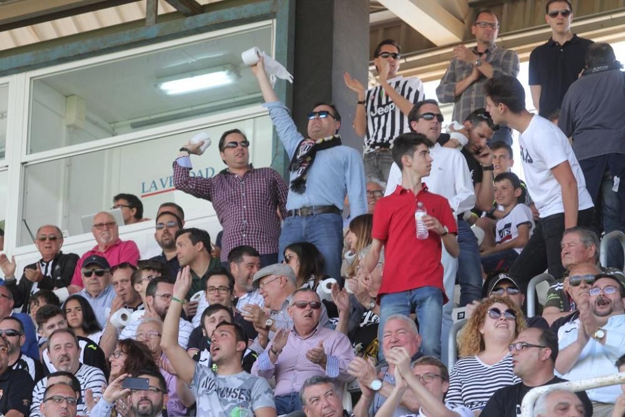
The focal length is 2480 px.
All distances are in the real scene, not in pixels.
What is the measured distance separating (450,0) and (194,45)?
653cm

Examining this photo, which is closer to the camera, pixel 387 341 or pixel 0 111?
pixel 387 341

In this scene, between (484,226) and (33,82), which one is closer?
(484,226)

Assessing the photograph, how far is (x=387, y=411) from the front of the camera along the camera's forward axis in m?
12.4

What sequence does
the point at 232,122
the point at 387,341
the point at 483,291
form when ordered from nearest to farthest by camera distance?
the point at 387,341, the point at 483,291, the point at 232,122

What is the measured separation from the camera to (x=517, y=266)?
16.3 meters

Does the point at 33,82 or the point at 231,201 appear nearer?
the point at 231,201

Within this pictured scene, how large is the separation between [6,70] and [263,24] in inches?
143

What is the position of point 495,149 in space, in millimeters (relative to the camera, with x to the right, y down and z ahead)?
(1593, -510, 21516)

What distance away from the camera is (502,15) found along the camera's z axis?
32500 mm

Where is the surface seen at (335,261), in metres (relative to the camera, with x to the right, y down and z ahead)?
(0.17, 0.38, 17.83)

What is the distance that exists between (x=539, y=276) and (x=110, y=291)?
5805mm

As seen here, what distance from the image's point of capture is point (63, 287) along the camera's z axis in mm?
21578

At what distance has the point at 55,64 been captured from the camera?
26500 mm

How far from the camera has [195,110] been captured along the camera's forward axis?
2466 cm

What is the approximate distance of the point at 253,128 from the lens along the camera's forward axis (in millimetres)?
24125

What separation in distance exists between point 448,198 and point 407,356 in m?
5.05

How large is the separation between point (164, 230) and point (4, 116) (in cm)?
649

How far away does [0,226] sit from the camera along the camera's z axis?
2609cm

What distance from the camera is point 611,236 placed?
51.1 feet

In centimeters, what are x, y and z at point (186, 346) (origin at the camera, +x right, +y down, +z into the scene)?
(-84, 92, 1658)

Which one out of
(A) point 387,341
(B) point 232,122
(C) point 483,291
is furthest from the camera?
(B) point 232,122

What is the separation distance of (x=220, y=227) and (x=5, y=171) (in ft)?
12.3
